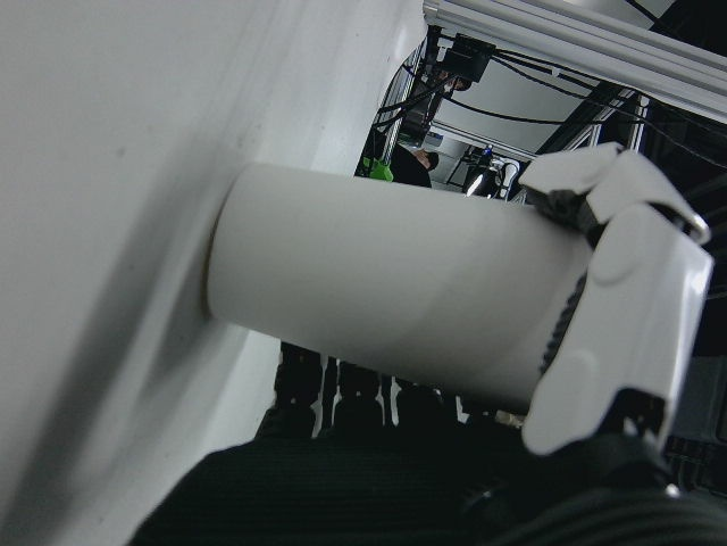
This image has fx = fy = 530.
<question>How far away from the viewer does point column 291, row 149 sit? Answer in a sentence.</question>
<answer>The distance from the camera to point column 291, row 149 is 8.5 inches.</answer>
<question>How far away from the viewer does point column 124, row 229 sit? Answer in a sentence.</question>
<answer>The distance from the camera to point column 124, row 229 is 3.9 inches.</answer>
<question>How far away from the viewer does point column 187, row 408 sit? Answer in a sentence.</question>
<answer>The distance from the camera to point column 187, row 408 is 7.4 inches.</answer>
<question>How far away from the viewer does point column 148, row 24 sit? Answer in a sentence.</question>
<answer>The distance from the camera to point column 148, row 24 is 3.3 inches.</answer>
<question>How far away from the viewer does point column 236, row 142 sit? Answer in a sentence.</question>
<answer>The distance from the camera to point column 236, row 142 is 5.8 inches.</answer>
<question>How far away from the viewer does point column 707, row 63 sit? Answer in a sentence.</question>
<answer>The distance from the camera to point column 707, row 63 is 23.3 inches.</answer>
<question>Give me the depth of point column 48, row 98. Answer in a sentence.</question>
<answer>From the lens, point column 48, row 98 is about 2.7 inches away.</answer>
